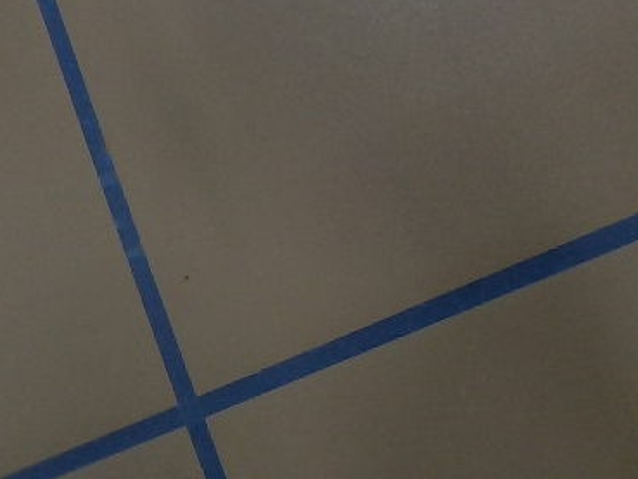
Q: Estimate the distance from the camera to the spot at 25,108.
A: 39.9 cm
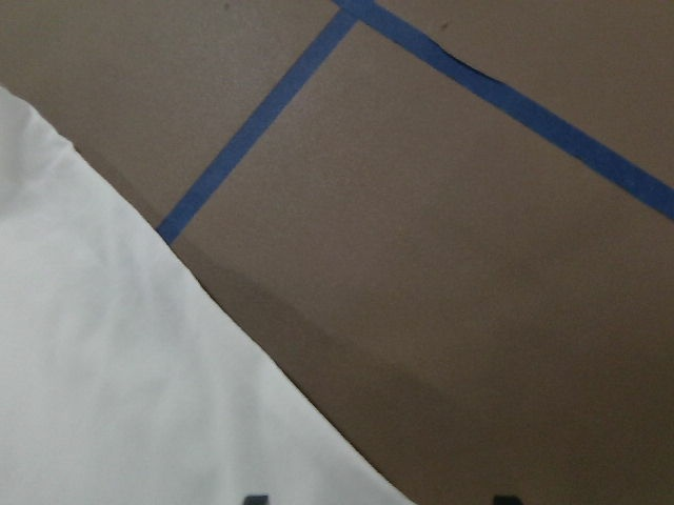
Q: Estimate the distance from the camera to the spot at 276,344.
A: 18.7 cm
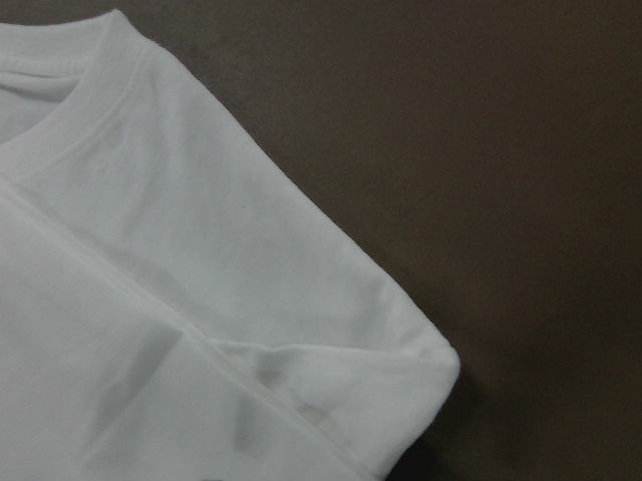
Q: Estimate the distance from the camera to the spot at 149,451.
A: 16.6 cm
